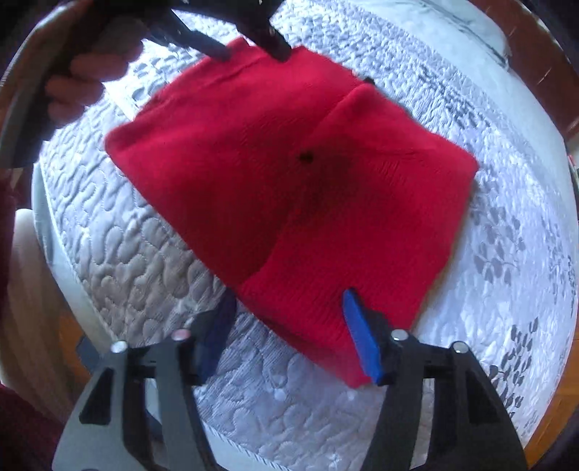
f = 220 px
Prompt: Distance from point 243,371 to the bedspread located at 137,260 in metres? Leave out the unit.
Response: 0.121

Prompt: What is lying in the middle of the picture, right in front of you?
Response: A piece of red fabric

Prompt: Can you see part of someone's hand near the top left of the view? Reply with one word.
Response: Yes

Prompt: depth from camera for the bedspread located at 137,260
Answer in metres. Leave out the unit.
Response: 0.151

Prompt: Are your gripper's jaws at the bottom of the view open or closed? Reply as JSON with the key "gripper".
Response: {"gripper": "open"}

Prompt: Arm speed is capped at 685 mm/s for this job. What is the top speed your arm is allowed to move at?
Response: My arm may move at up to 685 mm/s.

